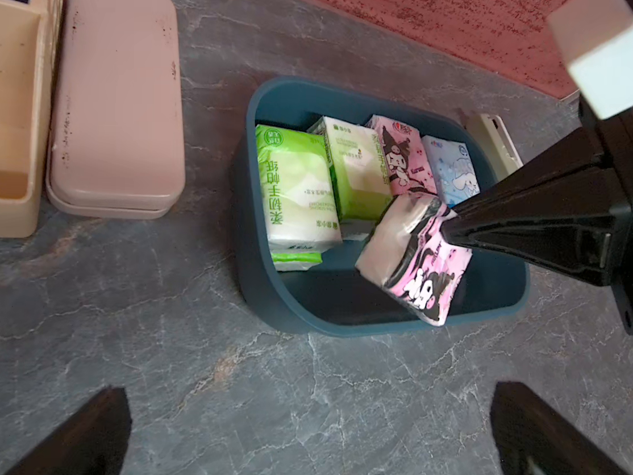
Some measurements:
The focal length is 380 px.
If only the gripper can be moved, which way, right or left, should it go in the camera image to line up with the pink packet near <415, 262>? Right
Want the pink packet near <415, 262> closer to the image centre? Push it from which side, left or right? Right
